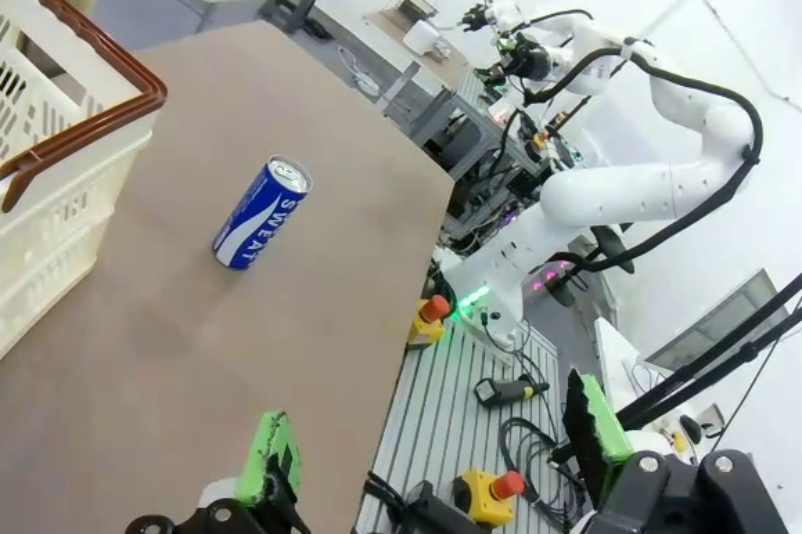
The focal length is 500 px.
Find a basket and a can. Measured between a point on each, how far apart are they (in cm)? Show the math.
Basket: at (43, 150), depth ≈ 21.1 cm
Can: at (259, 213), depth ≈ 48.7 cm
Difference in the image plane ≈ 4.6 cm
Depth difference = 48.7 - 21.1 = 27.6 cm
Straight-line distance = sqrt(difference in the image plane^2 + depth difference^2) = sqrt(4.6^2 + 27.6^2) = 28.0 cm
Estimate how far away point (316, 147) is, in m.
0.826
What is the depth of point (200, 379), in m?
0.430
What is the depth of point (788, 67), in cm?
347.5
